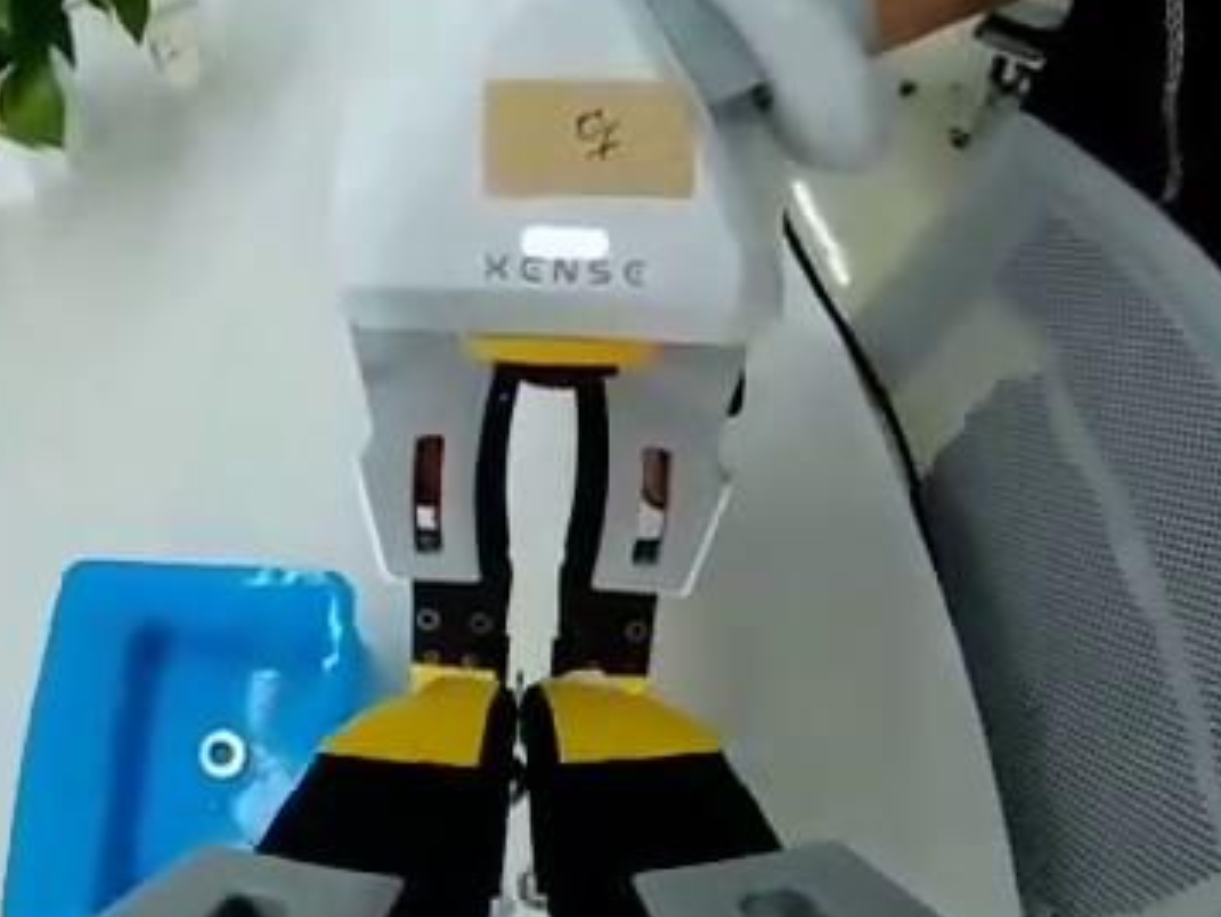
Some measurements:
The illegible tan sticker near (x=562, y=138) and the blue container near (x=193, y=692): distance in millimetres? 273 mm
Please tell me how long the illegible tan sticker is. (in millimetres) 26 mm
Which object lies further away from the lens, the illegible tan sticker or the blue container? The blue container
